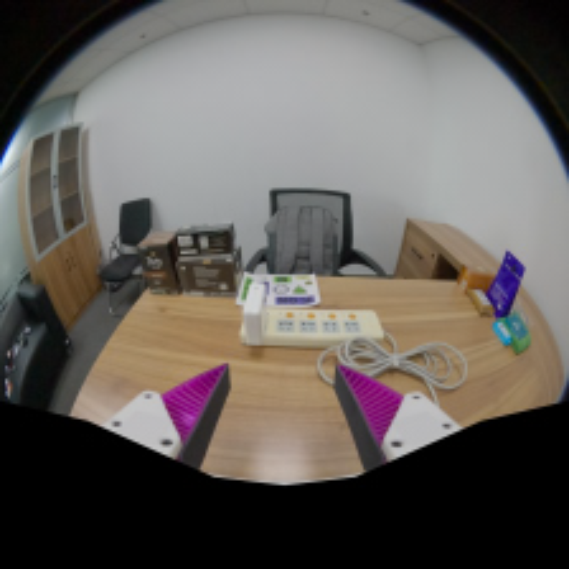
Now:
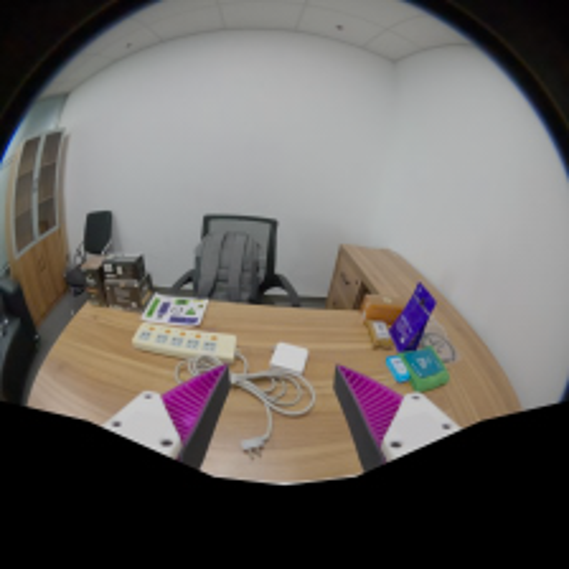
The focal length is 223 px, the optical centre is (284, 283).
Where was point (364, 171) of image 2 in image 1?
[415, 146]
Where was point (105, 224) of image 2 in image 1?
[143, 213]
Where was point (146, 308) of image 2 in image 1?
[239, 290]
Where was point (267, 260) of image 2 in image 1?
[344, 235]
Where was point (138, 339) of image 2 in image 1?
[248, 330]
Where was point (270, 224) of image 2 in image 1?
[342, 198]
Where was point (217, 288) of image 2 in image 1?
[298, 266]
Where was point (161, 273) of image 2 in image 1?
hidden
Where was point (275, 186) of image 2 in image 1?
[332, 161]
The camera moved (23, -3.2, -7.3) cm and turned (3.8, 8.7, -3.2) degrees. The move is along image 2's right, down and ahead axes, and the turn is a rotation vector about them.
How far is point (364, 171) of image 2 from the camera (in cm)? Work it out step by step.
Match in image 1: (415, 146)
Lens distortion: too large to triangulate
Estimated depth ~ 152.3 cm
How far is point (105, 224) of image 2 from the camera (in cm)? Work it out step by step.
Match in image 1: (143, 213)
Lens distortion: too large to triangulate
Estimated depth ~ 135.0 cm
